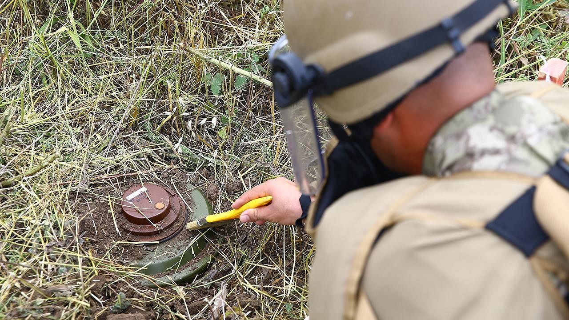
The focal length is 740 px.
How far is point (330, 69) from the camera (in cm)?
93.8
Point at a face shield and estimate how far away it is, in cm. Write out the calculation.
Position in the image: (298, 126)
Edge pixels: (278, 39), (314, 194)
Size in pixels = sqrt((314 - 278)^2 + (194 - 39)^2) = 159 px
Actual size ≈ 23.7 cm
Distance from the camera = focal length * actual size / size in pixels = 740 * 23.7 / 159 = 110.3 cm
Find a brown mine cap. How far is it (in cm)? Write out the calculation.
Position in the image: (152, 212)
Edge pixels: (121, 206), (186, 219)
Size in pixels = sqrt((186 - 121)^2 + (219 - 206)^2) = 66 px
Actual size ≈ 12.6 cm
Distance from the camera = focal length * actual size / size in pixels = 740 * 12.6 / 66 = 141.3 cm
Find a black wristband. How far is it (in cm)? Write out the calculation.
Position in the image: (305, 210)
Edge pixels: (299, 227), (306, 194)
Size in pixels = sqrt((306 - 299)^2 + (227 - 194)^2) = 34 px
Actual size ≈ 5.8 cm
Distance from the camera = focal length * actual size / size in pixels = 740 * 5.8 / 34 = 126.2 cm
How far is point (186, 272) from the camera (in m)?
1.379
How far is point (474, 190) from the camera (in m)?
0.882
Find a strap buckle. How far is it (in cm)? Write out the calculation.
Position in the image: (453, 34)
Edge pixels: (445, 18), (461, 53)
Size in pixels = sqrt((461 - 445)^2 + (53 - 18)^2) = 38 px
Actual size ≈ 4.6 cm
Distance from the camera = focal length * actual size / size in pixels = 740 * 4.6 / 38 = 89.6 cm
